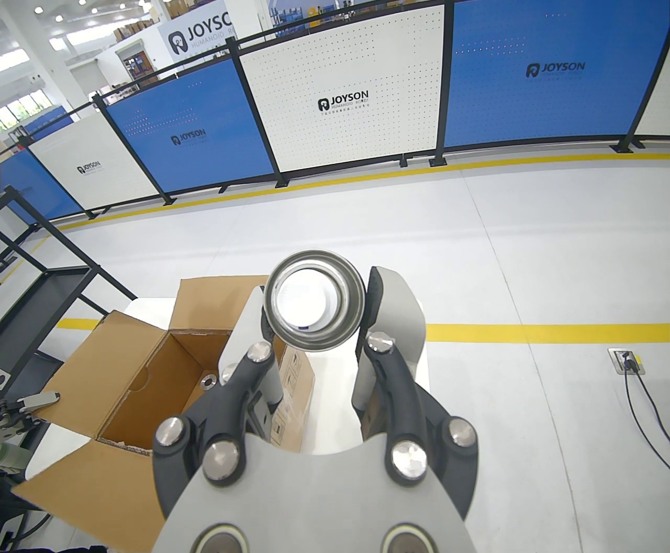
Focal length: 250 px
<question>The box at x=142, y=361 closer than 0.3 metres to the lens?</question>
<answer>No.</answer>
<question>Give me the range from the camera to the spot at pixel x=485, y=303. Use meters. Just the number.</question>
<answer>1.19</answer>
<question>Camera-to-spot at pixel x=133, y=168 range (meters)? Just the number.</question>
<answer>2.57</answer>
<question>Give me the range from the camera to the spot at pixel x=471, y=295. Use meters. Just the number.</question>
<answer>1.24</answer>
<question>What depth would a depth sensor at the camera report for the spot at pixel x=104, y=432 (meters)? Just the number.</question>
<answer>0.42</answer>
